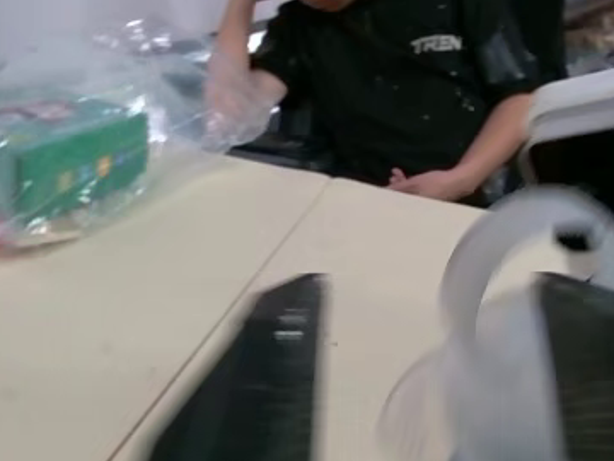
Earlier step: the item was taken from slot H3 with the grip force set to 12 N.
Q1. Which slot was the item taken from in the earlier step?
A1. The item was taken from slot H3.

Q2. Taking depth into account, what's the distance between the surface at (295, 67) and the person seen at (365, 38) in centimetres? A rough figure will do. Write numbers in words.
A2. thirteen centimetres

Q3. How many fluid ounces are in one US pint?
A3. 16 fluid ounces

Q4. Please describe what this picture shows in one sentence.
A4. Two dark gripper fingers and a blurry whitish object with a curved loop are seen over a cream table, with a green box in clear plastic on the left and a person in a black shirt sitting behind.

Q5. Give the depth of the person seen at (365, 38) relative to the camera. In centimetres, please. A rough figure will do. Write numbers in words.
A5. one hundred eight centimetres

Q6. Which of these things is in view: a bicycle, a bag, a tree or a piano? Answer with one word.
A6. Bag

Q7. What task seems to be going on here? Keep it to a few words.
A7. Handling a whitish looped object with a gripper

